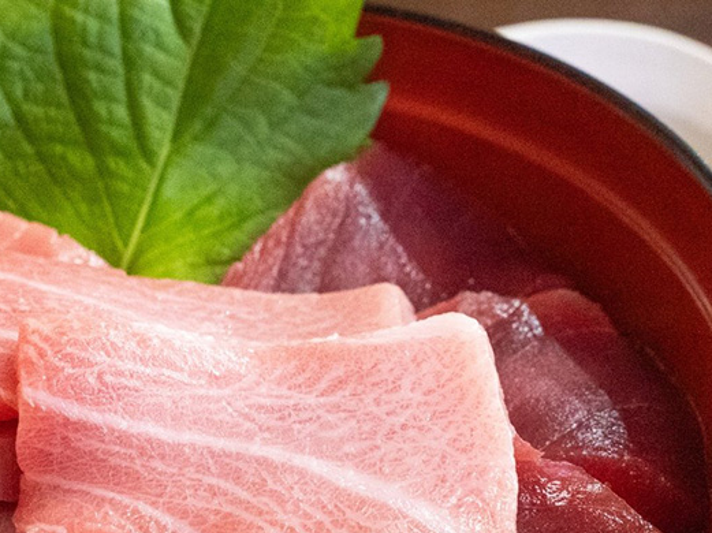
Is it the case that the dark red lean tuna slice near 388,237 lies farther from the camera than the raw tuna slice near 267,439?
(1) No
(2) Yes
(2) Yes
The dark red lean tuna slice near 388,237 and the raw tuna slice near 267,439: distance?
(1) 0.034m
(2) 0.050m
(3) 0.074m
(3) 0.074m
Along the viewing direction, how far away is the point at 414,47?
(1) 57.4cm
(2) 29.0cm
(2) 29.0cm
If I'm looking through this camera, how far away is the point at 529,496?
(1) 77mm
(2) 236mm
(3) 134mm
(2) 236mm
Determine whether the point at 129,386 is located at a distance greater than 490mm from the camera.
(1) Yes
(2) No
(2) No
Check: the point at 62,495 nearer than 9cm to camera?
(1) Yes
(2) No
(2) No
